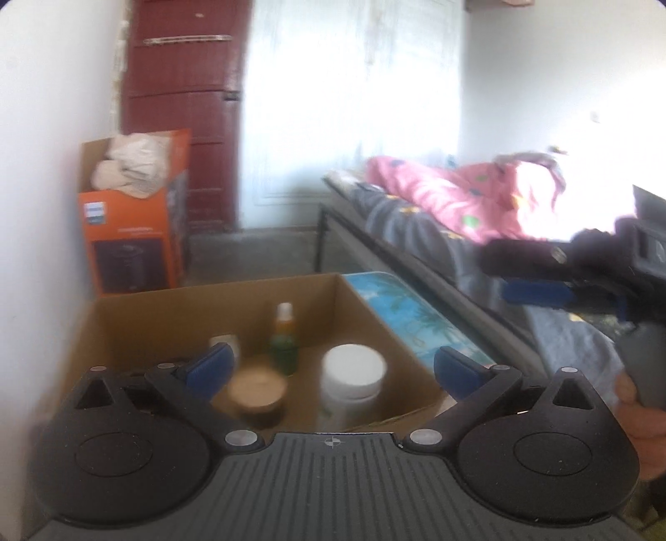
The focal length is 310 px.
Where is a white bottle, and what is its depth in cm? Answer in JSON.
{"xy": [352, 371], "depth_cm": 24.4}
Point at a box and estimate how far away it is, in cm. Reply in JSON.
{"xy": [135, 239], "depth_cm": 106.8}
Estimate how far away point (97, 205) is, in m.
0.955
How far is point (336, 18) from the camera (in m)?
1.515
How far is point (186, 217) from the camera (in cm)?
143.9
